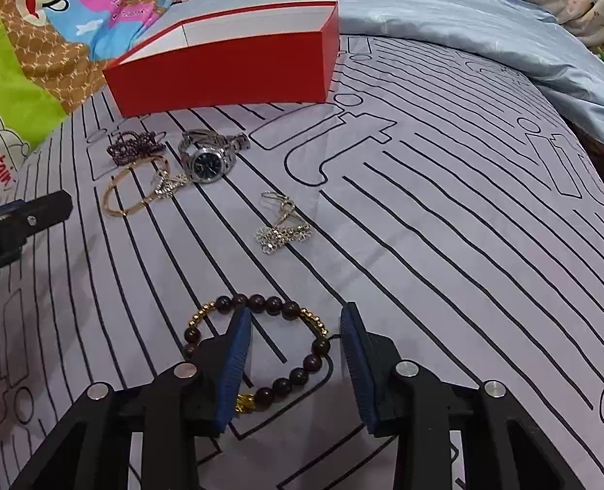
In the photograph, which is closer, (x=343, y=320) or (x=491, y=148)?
(x=343, y=320)

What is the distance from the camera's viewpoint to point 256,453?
0.322 feet

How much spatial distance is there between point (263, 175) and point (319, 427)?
149mm

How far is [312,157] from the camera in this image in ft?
0.64

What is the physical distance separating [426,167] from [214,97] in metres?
0.19

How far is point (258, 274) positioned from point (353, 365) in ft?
0.23

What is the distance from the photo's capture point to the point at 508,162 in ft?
0.58

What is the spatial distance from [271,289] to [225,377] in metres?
0.07

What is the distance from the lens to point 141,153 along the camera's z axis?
217 mm

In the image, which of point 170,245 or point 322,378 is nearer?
point 322,378

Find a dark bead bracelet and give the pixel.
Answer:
(276, 302)

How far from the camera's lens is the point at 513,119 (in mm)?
211

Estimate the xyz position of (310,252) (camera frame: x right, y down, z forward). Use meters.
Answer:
(0.004, 0.004, 0.153)

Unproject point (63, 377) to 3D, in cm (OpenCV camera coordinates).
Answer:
(-13.2, 7.5, 11.5)

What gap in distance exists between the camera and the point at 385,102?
229 mm

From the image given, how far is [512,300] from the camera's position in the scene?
4.83 inches

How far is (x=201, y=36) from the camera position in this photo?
338 millimetres

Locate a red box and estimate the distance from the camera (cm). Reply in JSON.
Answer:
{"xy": [223, 69], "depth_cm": 21.7}

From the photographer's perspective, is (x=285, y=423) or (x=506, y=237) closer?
(x=285, y=423)
